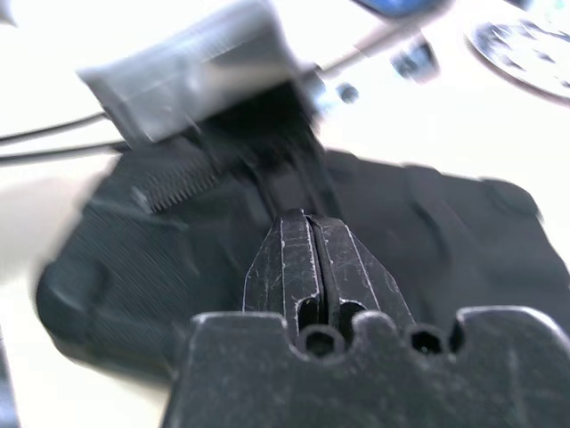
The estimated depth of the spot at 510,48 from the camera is 40.6 centimetres.
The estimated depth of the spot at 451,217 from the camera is 21.2 centimetres.
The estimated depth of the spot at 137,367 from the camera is 13.5 centimetres.
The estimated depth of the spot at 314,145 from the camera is 13.3 centimetres.
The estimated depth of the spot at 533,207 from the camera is 21.2 centimetres.
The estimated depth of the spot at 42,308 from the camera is 15.1 centimetres.
